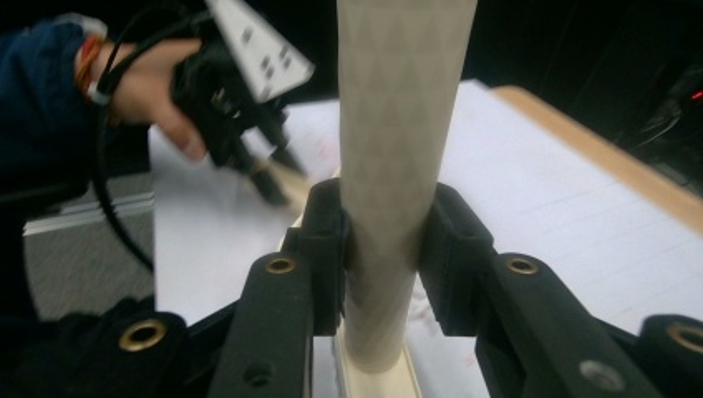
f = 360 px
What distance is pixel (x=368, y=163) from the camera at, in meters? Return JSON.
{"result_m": 0.078}
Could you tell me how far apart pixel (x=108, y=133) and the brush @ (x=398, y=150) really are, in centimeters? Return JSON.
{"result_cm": 31.5}
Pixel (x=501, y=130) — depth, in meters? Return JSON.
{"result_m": 0.474}
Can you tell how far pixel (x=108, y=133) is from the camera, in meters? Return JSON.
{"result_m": 0.302}
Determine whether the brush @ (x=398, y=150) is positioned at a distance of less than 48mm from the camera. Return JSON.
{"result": false}
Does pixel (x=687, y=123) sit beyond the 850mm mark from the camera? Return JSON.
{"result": true}
